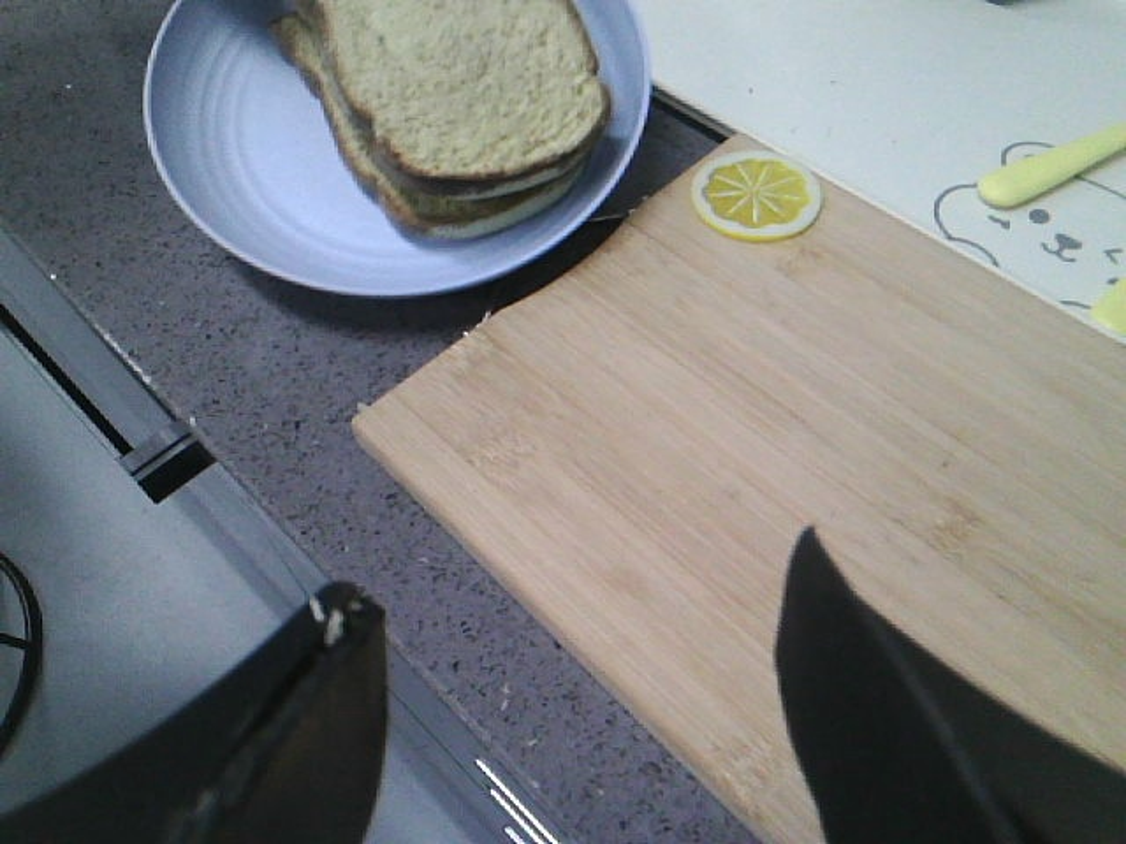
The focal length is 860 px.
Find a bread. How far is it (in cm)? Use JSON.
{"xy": [479, 97], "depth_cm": 38.1}
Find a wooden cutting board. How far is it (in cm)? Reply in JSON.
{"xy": [630, 443], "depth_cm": 32.3}
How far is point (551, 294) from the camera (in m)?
0.37
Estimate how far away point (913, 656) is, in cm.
8.8
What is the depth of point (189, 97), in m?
0.43
